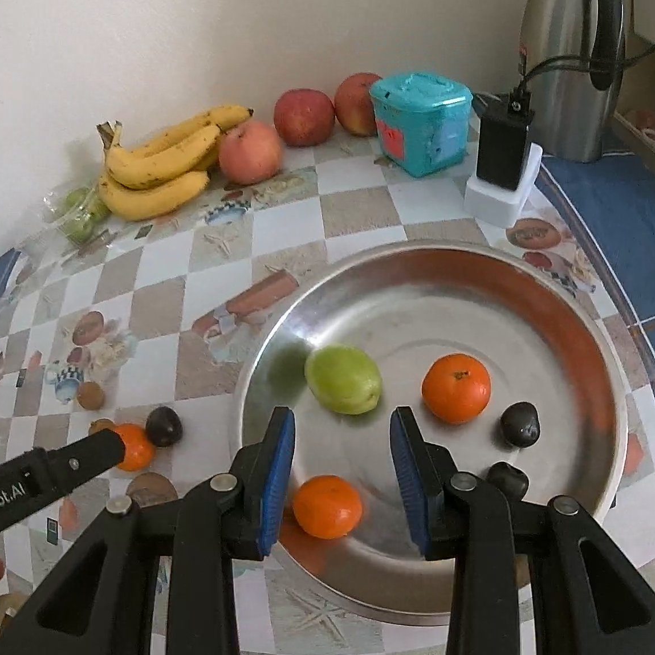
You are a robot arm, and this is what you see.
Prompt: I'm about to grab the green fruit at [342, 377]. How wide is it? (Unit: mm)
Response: Roughly 44 mm

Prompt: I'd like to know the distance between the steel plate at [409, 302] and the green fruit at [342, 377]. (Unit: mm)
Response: Roughly 83 mm

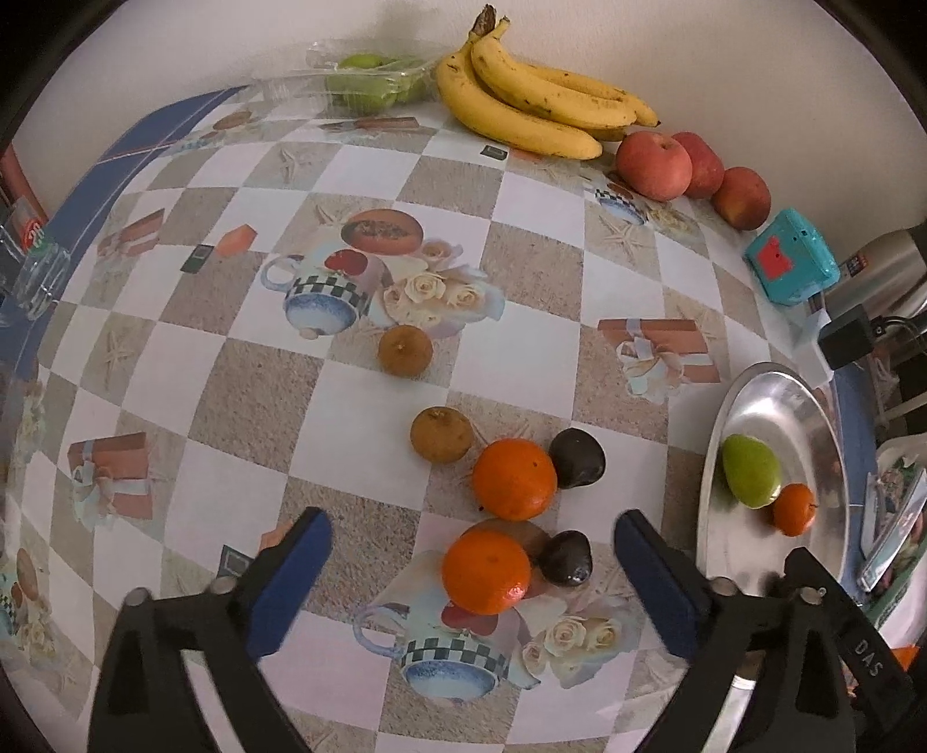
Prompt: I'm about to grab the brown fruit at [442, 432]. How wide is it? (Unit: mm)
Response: Roughly 27 mm

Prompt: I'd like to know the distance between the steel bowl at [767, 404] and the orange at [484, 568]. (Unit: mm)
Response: Roughly 247 mm

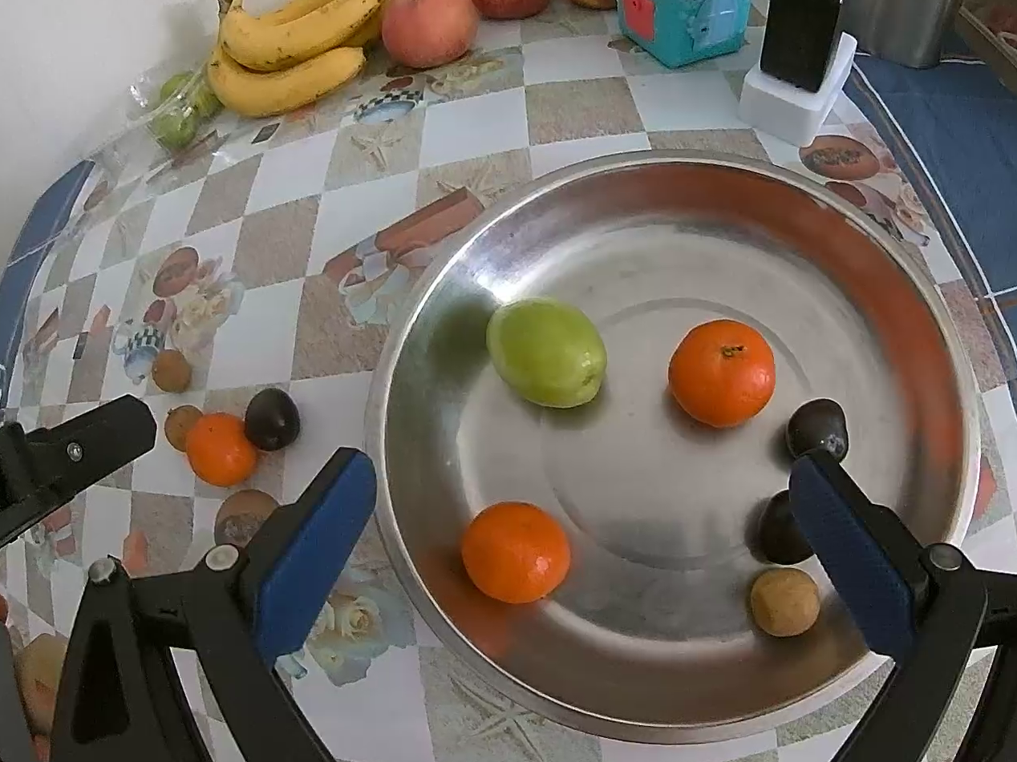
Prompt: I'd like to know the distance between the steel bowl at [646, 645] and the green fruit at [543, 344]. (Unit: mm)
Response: Roughly 118 mm

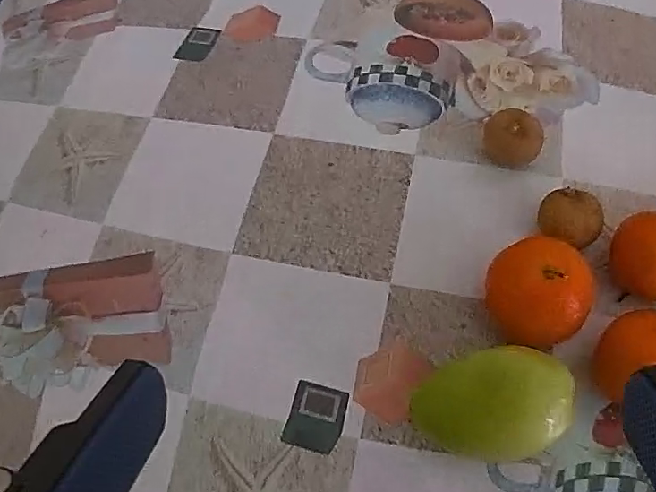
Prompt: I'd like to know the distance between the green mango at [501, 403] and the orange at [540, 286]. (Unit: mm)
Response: Roughly 43 mm

